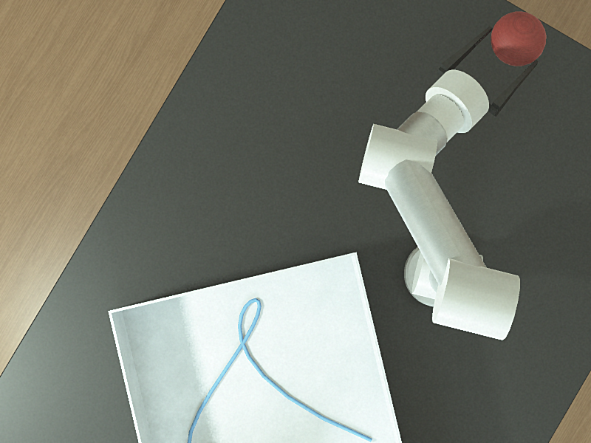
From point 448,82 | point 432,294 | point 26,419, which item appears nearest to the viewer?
point 448,82

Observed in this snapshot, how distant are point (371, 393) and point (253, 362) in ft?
0.67

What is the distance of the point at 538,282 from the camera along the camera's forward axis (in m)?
2.05

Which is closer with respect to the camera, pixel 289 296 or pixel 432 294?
pixel 432 294

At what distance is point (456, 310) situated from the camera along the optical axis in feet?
5.01

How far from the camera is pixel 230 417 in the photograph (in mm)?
2043

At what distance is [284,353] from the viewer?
2.05 m

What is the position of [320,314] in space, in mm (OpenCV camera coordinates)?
(42, 154, 2048)

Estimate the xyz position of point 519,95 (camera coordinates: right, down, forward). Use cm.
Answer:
(37.6, -21.1, 206.4)

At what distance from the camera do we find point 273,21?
81.40 inches

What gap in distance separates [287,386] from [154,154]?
0.45 meters

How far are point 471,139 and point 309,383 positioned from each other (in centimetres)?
48.8

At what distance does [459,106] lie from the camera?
5.652 feet

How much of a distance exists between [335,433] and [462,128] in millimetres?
587

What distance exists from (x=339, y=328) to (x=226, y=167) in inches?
12.92

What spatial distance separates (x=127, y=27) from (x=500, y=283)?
1.68m

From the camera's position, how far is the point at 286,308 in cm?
204.9

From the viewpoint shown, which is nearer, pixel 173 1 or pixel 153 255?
pixel 153 255

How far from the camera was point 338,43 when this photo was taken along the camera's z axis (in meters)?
2.07

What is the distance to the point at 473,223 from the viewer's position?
205.6 cm

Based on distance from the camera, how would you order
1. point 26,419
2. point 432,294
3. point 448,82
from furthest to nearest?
point 26,419
point 432,294
point 448,82

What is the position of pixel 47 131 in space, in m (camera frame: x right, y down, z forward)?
(-0.598, -0.218, 2.970)
